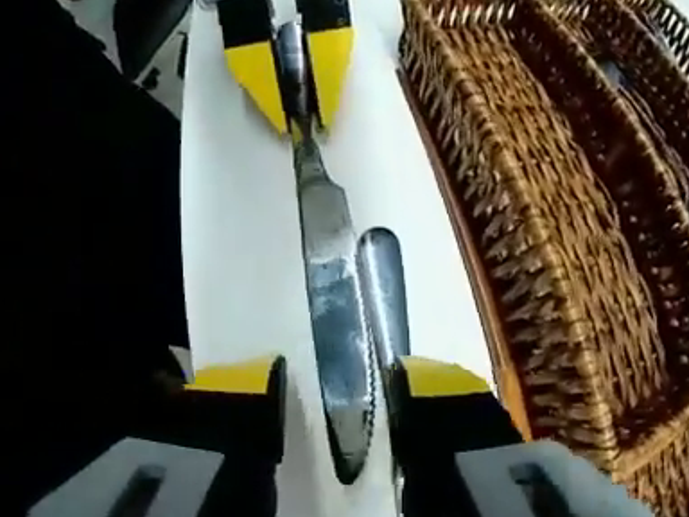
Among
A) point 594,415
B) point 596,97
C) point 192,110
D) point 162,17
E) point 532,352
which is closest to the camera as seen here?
point 594,415

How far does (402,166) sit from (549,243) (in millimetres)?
90

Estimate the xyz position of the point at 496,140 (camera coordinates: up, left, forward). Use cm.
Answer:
(4.2, -5.7, 12.8)

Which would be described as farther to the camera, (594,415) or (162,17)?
(162,17)

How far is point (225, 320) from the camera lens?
15.8cm

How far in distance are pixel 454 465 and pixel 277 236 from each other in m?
0.127

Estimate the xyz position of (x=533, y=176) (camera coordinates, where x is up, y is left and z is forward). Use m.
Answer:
(0.038, -0.097, 0.173)

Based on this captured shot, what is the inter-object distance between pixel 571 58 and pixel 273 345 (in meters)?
0.211

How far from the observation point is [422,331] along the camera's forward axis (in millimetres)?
154

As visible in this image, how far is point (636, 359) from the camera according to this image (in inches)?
5.33

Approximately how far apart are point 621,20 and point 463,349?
9.74 inches

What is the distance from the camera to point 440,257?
0.166m

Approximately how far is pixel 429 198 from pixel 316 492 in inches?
5.53

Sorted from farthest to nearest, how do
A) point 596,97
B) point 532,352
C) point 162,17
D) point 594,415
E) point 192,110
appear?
1. point 162,17
2. point 192,110
3. point 596,97
4. point 532,352
5. point 594,415

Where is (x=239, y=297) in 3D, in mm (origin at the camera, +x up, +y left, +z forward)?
(-18, 46, 162)

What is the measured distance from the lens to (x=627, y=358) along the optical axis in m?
0.137

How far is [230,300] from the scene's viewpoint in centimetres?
16.1

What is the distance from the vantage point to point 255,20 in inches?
5.16

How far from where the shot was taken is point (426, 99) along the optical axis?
0.603ft

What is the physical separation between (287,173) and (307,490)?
147 millimetres

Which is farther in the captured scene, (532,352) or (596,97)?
(596,97)

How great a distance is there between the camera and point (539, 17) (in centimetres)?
17.1

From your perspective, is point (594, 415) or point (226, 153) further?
point (226, 153)
